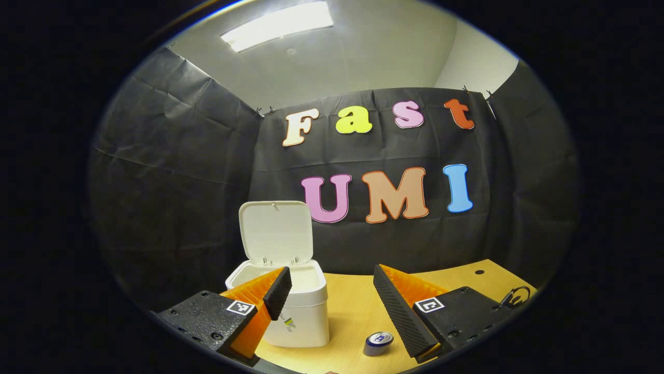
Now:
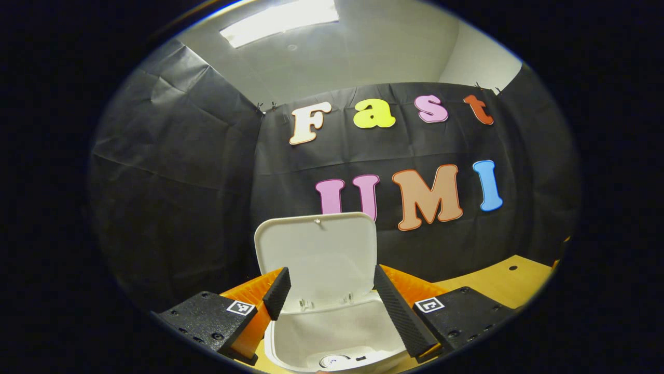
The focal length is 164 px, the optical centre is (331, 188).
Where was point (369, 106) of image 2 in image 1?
[350, 113]
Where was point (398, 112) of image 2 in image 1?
[376, 119]
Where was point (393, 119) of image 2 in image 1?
[370, 125]
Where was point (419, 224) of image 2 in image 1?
[385, 218]
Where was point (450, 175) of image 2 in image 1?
[417, 177]
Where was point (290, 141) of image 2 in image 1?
[283, 143]
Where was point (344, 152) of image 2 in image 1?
[325, 154]
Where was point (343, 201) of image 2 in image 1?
[322, 196]
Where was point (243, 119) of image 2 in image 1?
[243, 123]
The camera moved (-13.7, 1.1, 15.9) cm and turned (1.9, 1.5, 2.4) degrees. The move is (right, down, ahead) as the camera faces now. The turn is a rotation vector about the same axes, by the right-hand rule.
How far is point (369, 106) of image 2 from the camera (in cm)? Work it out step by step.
Match in image 1: (350, 113)
Lens distortion: too large to triangulate
Depth by eye ≈ 81.7 cm
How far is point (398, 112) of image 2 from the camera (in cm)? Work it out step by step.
Match in image 1: (376, 119)
Lens distortion: too large to triangulate
Depth by eye ≈ 75.5 cm
